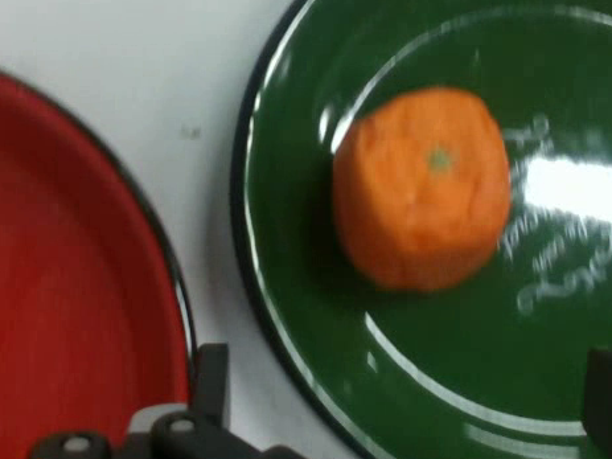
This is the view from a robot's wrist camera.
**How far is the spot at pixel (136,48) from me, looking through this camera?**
30.5 centimeters

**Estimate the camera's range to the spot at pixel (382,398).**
26.7 centimeters

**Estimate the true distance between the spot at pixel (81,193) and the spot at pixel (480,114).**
13.3 centimeters

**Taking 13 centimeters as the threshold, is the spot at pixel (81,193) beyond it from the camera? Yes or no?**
Yes

